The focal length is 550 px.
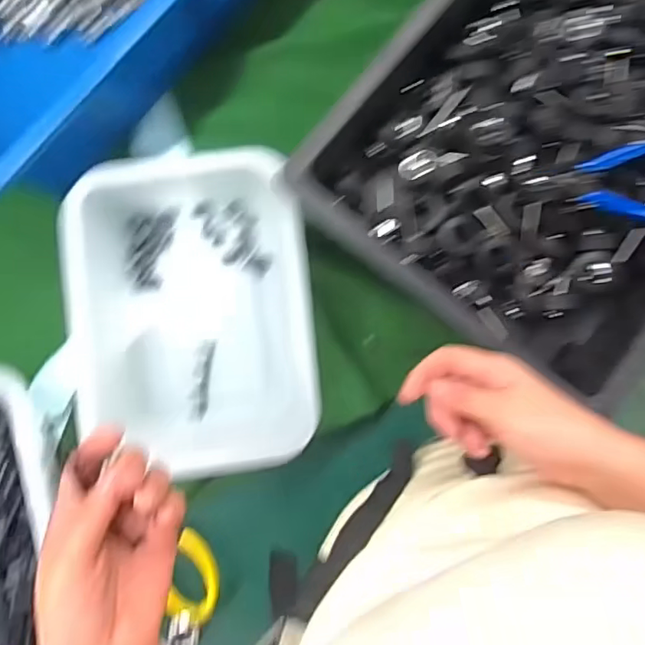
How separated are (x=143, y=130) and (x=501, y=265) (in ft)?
1.155

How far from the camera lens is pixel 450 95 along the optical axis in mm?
485

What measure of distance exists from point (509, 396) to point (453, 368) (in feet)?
0.130

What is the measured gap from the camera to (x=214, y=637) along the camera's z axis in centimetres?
51.5

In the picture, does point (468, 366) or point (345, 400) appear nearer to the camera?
point (468, 366)

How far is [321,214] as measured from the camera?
1.487 ft

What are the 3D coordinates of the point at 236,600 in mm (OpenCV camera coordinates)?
(-72, 242, 524)

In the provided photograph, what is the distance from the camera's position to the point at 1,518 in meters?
0.481

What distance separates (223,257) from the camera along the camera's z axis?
1.682 ft

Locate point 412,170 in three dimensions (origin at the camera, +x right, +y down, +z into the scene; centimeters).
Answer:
(8.6, -14.3, 48.9)

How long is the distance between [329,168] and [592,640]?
0.350m

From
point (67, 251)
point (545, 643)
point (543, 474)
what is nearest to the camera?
point (545, 643)

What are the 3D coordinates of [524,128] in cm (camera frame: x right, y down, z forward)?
(18.7, -18.0, 47.6)

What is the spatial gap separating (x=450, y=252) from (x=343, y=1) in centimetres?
27.9

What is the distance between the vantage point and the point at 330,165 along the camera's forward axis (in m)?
0.444

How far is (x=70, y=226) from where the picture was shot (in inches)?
17.95

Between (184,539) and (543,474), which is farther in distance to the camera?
(184,539)

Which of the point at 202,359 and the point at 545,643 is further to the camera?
the point at 202,359

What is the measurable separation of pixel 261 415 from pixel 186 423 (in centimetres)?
6.7

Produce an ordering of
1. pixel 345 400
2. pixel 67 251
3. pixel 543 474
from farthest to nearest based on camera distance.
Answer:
pixel 345 400
pixel 67 251
pixel 543 474

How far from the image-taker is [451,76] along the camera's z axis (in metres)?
0.479

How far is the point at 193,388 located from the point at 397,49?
33.8 cm

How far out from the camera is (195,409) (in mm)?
514
